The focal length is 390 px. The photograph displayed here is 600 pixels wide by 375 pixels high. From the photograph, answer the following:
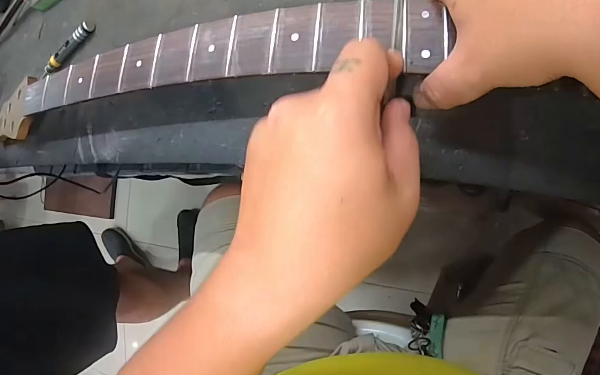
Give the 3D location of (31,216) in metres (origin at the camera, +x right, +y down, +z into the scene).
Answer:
(-1.321, 0.082, 1.568)

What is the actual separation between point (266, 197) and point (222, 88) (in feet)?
0.522

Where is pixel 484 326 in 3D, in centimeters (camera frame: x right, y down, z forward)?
(22.8, 16.5, 41.4)

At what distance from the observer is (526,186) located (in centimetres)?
21.9

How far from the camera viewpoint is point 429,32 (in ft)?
0.711

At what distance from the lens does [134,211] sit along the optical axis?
131.4cm

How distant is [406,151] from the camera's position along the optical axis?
191mm

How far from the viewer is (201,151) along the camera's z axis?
31.2 cm

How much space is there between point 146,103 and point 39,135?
206mm

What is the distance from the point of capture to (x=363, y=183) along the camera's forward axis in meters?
0.162

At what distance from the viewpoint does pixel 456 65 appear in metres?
0.191

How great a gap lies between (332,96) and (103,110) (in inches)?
11.69

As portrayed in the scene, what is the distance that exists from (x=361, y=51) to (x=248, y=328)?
14.7 cm

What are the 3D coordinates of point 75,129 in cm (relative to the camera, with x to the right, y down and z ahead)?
(-24.8, -7.4, 37.7)

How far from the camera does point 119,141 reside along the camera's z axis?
350 mm

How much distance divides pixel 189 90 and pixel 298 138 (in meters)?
0.189

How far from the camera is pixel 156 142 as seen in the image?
33.0 cm
